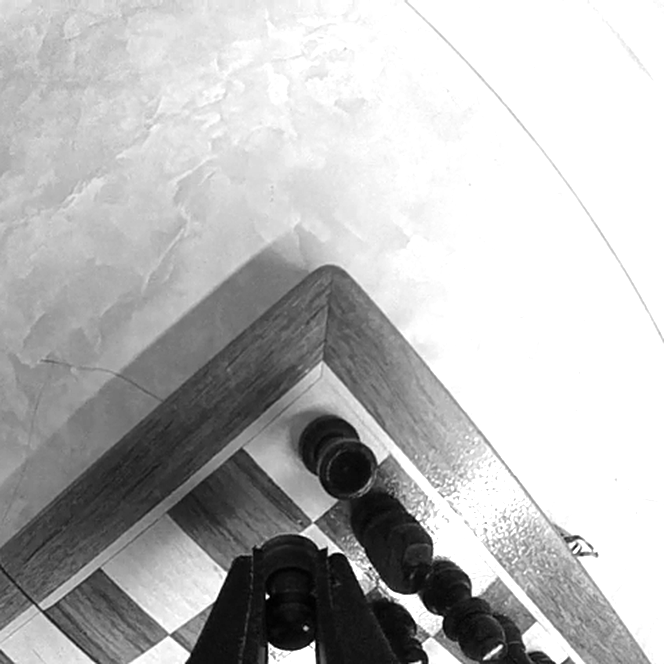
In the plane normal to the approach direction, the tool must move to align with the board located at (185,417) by 2.8cm left and 0.7cm up.
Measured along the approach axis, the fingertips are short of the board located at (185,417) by 4.7cm.
